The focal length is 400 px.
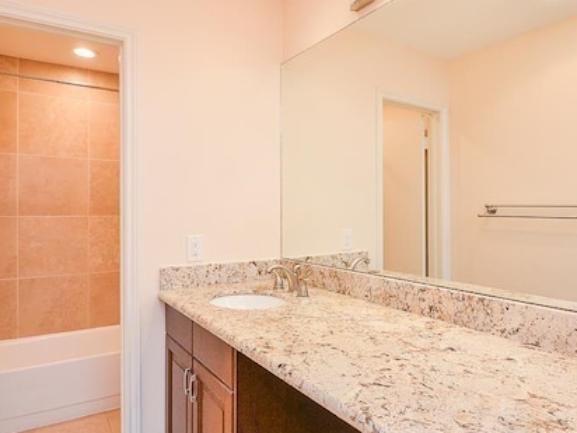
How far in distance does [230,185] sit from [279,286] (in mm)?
556

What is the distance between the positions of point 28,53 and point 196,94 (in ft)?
5.14

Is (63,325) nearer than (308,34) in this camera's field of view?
No

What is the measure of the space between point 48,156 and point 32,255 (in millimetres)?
695

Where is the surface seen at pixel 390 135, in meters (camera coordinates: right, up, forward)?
(0.44, 0.35, 1.69)

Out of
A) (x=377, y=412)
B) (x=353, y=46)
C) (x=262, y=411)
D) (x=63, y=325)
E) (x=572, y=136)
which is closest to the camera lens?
(x=377, y=412)

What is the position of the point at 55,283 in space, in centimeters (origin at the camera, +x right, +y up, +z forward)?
(-162, -46, 295)

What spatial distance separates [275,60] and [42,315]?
7.68 ft

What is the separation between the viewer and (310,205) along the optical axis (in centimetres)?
211

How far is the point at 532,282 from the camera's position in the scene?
3.84 ft

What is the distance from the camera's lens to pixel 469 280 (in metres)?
1.33

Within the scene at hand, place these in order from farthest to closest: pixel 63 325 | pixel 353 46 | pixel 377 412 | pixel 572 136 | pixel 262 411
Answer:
pixel 63 325 > pixel 353 46 > pixel 262 411 > pixel 572 136 > pixel 377 412

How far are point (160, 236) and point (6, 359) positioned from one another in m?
1.68

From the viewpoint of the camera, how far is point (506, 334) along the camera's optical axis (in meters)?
1.16

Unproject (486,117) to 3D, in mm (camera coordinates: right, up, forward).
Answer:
(660, 331, 1273)

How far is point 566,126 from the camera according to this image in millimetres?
1064

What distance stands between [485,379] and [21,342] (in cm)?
293

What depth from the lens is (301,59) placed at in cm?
206

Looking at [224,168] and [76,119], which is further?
[76,119]

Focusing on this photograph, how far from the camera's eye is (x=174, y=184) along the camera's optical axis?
1.87 m

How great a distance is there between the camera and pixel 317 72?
2.02 metres

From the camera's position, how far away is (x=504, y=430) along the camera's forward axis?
2.19ft

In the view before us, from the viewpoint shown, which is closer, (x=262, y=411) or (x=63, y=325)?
(x=262, y=411)
